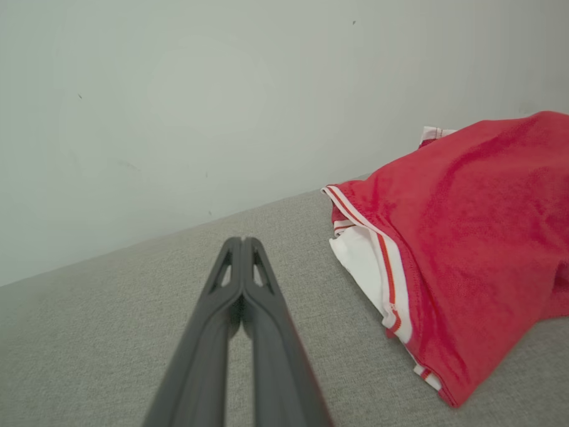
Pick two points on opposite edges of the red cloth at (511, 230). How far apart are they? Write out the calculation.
Actual span ≈ 15.1 cm
Endpoints: (459, 130), (557, 316)
Span in the image = √((557 − 459)² + (316 − 130)²) = 210 px
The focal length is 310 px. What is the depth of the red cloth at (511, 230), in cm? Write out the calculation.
Distance = focal length × actual span / span in the image = 310 × 15.1 / 210 = 22.3 cm
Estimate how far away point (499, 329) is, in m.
0.173
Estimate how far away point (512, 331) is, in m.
0.174
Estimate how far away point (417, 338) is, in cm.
17.4
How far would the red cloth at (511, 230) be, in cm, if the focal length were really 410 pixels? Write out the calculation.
Distance = focal length × actual span / span in the image = 410 × 15.1 / 210 = 29.5 cm
